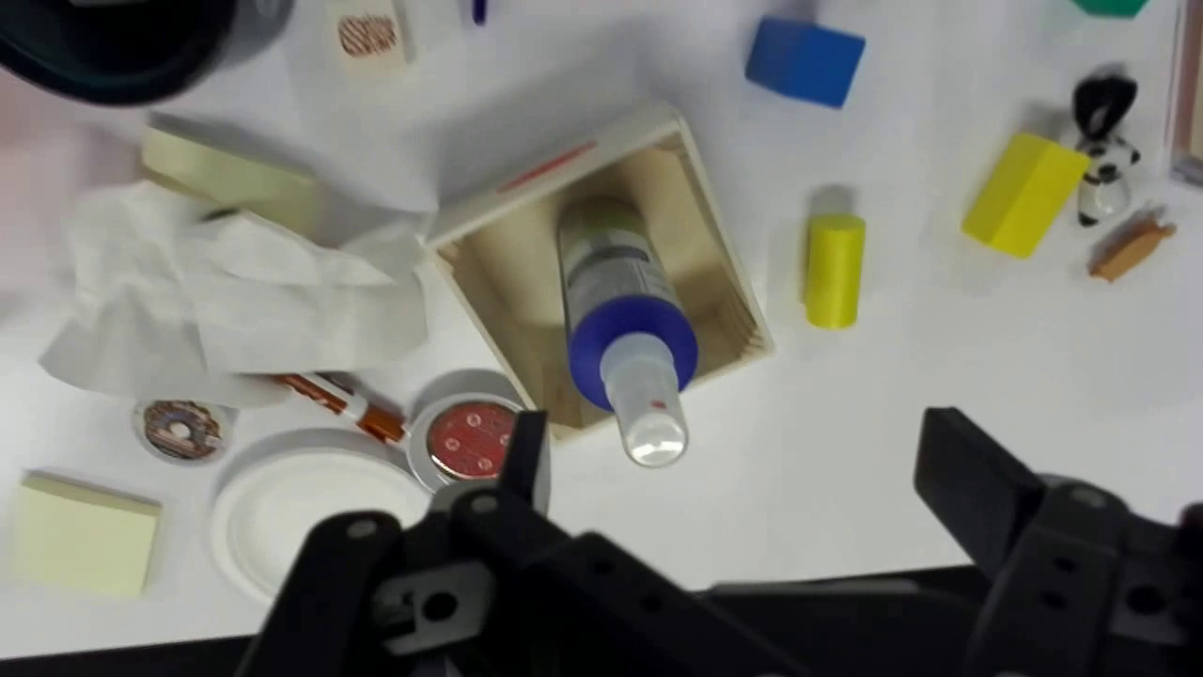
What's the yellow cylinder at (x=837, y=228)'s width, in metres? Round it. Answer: 0.03 metres
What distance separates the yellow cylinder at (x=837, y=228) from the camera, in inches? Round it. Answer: 15 inches
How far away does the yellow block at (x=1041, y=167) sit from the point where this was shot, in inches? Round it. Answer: 15 inches
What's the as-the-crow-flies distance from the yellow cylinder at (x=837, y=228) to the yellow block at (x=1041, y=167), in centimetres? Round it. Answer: 11 centimetres
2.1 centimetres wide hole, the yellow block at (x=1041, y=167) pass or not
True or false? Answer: false
